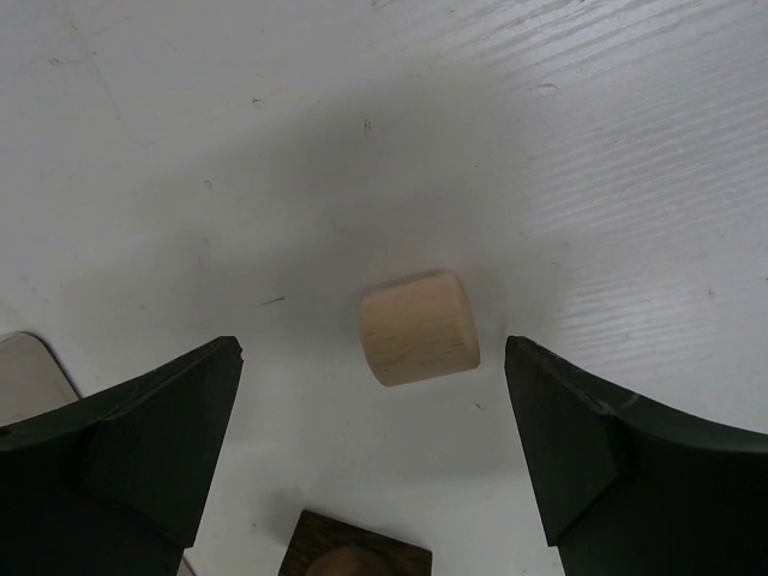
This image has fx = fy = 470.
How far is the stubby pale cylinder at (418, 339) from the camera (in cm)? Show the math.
Actual size: about 2.9 cm
Opposite edges: (407, 282), (427, 378)
Apparent size = sqrt((427 - 407)^2 + (378 - 282)^2) = 98 px
Distance = focal length * actual size / apparent size = 470 * 2.9 / 98 = 13.9 cm
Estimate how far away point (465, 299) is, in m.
0.145
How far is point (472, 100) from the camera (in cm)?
13.0
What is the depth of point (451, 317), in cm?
12.8
